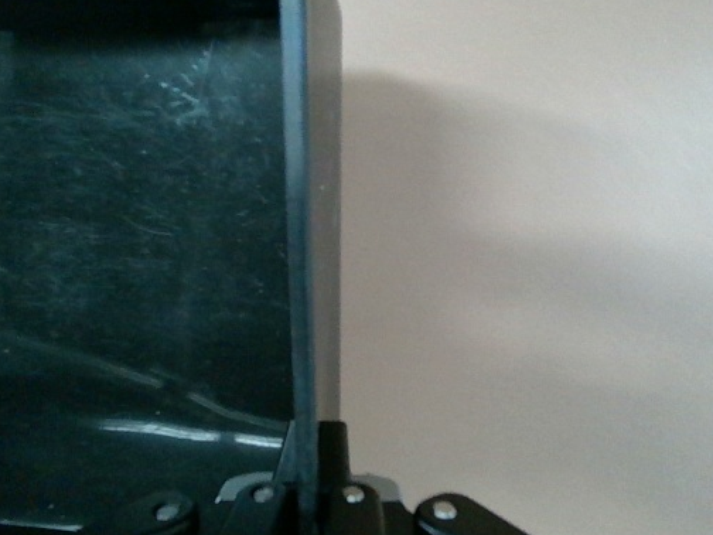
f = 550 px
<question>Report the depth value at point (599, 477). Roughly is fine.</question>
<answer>Roughly 12 inches</answer>
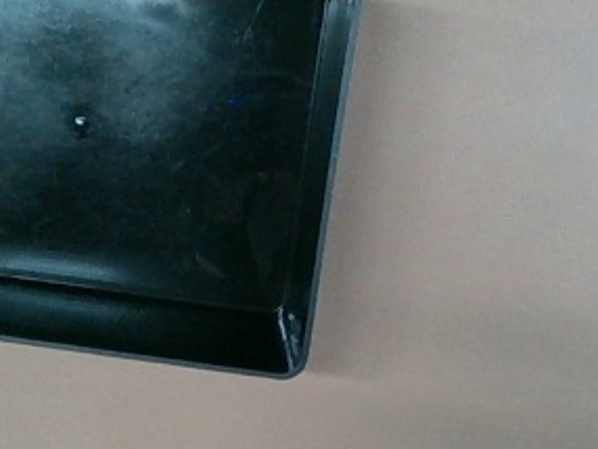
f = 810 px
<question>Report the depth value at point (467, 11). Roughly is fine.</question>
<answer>Roughly 21 inches</answer>
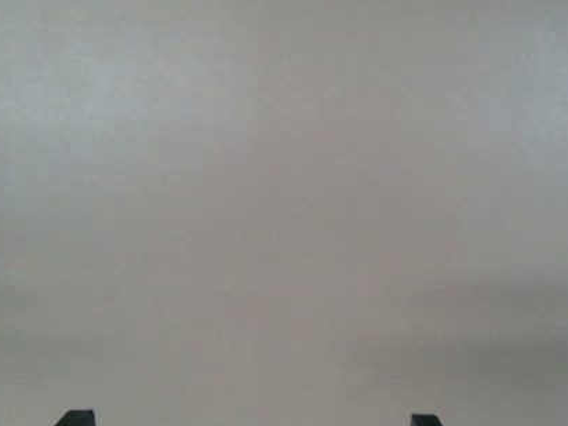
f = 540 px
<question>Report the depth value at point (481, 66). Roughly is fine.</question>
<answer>Roughly 22 inches</answer>
